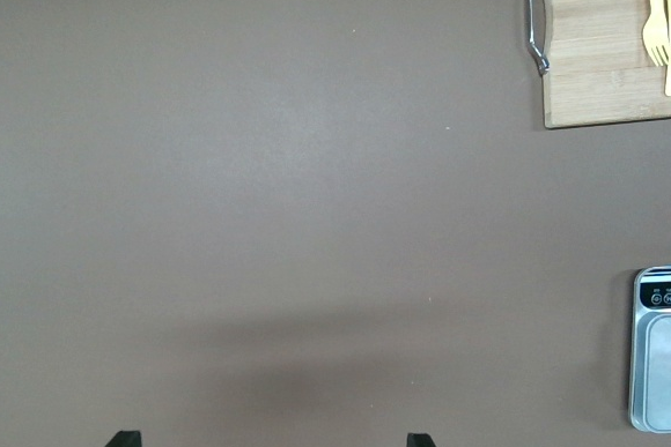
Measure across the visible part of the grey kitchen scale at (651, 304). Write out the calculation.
Physical span ≈ 19.4 cm
Edges: (650, 268), (650, 431)
Span in pixels = 431 - 268 = 163 px
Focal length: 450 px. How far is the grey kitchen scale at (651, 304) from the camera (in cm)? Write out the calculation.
Depth = focal length × physical span / span in pixels = 450 × 19.4 / 163 = 53.6 cm
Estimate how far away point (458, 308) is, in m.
0.542
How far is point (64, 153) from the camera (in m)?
0.518
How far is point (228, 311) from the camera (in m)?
0.543
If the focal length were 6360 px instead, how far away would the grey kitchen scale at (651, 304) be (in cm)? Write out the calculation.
Depth = focal length × physical span / span in pixels = 6360 × 19.4 / 163 = 757.0 cm
